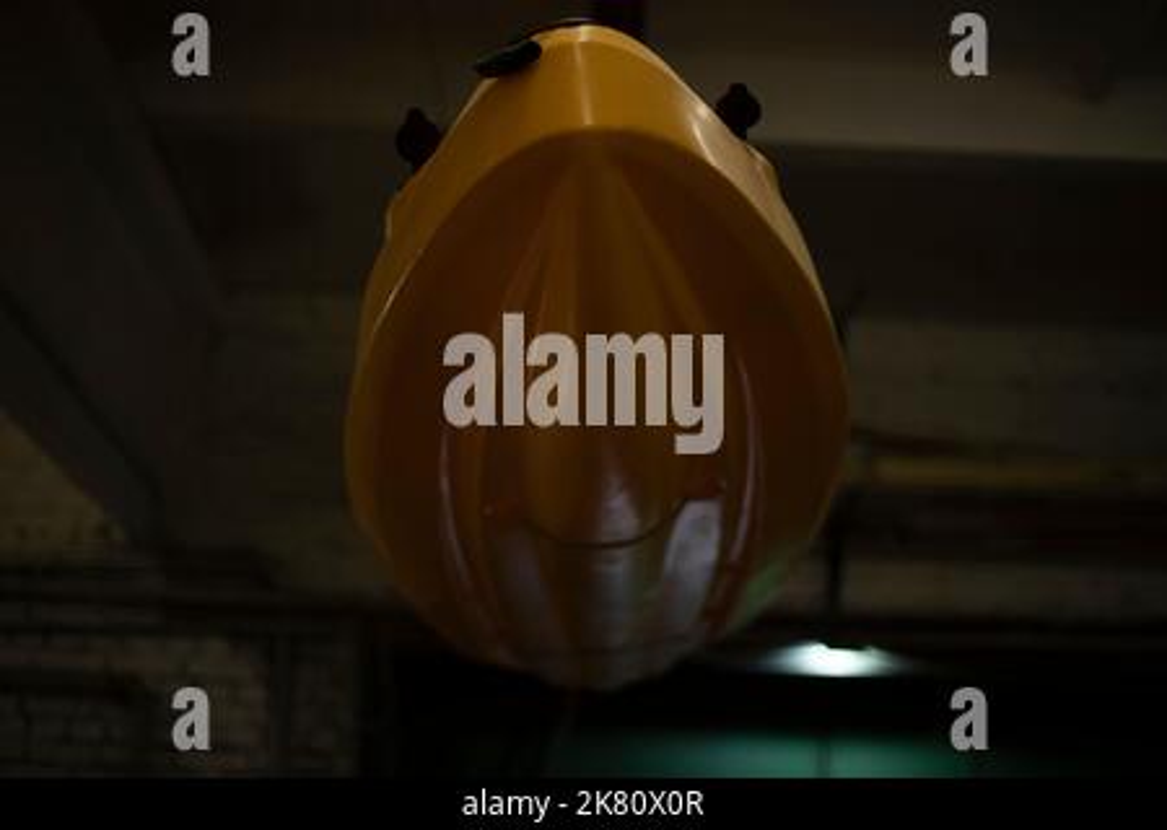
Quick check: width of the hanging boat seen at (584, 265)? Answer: 0.70 m.
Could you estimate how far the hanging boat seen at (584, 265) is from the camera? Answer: 3.12 m.
